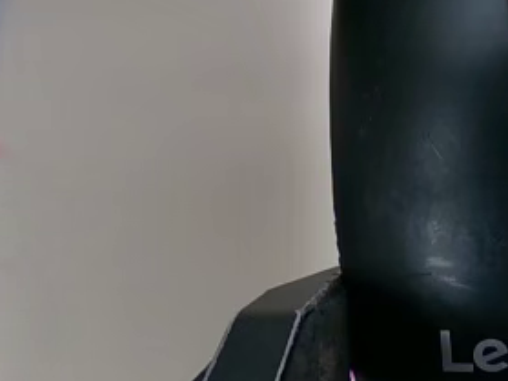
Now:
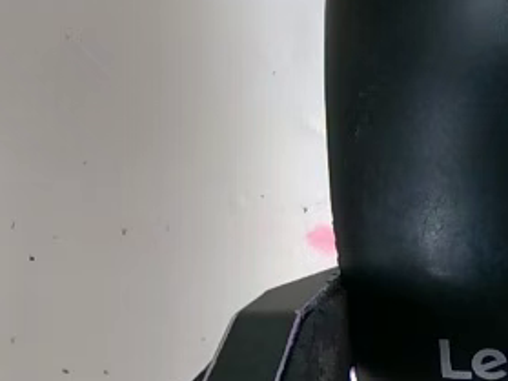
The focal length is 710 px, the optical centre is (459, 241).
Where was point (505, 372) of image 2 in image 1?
moved
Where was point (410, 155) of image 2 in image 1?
moved
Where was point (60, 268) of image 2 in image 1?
out of view
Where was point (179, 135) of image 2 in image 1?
hidden
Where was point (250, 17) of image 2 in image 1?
hidden
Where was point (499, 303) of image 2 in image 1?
moved
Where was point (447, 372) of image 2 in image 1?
moved
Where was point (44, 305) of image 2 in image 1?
out of view
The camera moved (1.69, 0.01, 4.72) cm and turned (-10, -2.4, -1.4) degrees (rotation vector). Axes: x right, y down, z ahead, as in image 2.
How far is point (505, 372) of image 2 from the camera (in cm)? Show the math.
In image 1: it moved, so can't triangulate
Depth ≈ 8.5 cm
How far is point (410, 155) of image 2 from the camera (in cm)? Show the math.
In image 1: it moved, so can't triangulate
Depth ≈ 8.9 cm
